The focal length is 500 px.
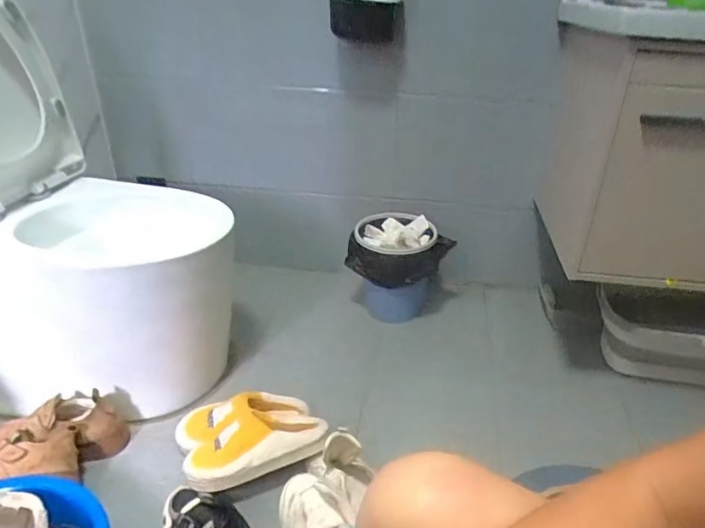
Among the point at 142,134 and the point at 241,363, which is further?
the point at 142,134

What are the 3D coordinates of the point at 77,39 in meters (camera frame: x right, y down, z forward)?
(-0.671, -0.552, 1.290)

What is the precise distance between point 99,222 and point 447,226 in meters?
0.842

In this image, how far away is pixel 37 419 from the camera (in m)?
0.934

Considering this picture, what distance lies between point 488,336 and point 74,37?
1296 millimetres

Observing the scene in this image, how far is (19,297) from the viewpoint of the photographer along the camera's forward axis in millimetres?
946

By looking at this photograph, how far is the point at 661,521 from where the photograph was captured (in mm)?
287

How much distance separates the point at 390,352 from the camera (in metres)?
1.309

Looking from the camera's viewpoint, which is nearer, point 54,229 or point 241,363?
point 54,229

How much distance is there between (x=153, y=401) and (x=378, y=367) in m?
0.521

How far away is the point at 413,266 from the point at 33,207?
0.807 m

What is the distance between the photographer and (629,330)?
1.057 m

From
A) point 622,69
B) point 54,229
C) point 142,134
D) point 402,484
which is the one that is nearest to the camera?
point 402,484

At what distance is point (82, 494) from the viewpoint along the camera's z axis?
0.813 m

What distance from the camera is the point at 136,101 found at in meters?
1.429

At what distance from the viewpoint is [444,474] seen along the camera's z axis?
388 mm

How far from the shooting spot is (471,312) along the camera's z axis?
4.494 ft

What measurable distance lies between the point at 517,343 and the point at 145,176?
1181mm

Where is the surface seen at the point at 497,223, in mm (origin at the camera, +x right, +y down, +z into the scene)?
(412, -115, 1374)

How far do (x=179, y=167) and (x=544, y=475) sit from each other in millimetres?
1287

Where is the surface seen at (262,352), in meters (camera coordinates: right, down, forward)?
(-0.210, 0.211, 1.213)

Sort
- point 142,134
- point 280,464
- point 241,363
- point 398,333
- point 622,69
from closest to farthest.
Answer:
point 622,69
point 280,464
point 241,363
point 398,333
point 142,134

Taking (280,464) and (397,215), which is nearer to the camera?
(280,464)
